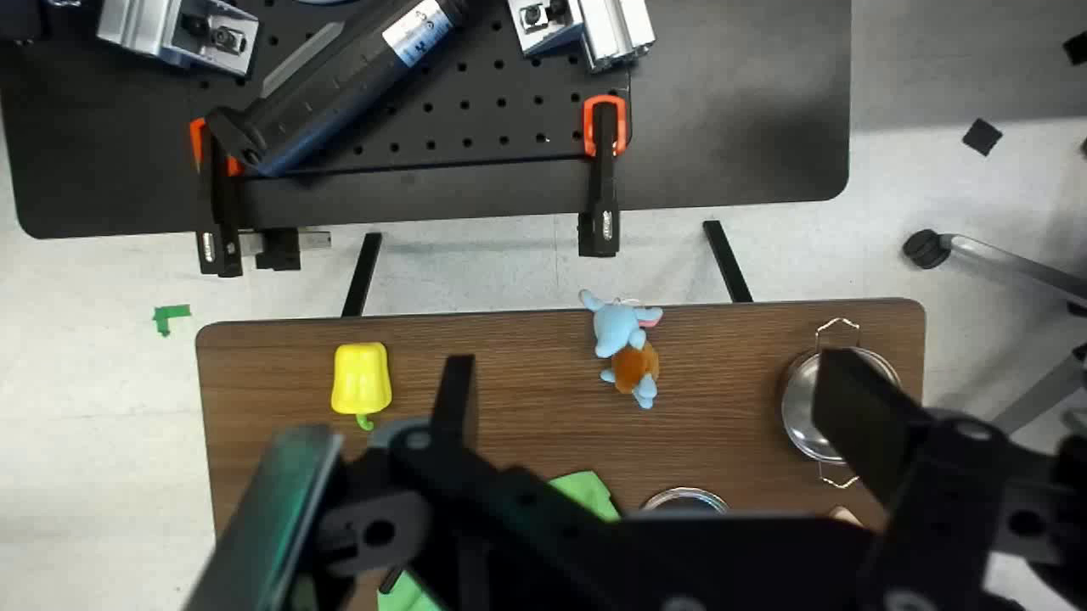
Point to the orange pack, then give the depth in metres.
Not found.
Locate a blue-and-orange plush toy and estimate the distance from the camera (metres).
(624, 339), 0.52 m
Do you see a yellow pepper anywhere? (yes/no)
Yes.
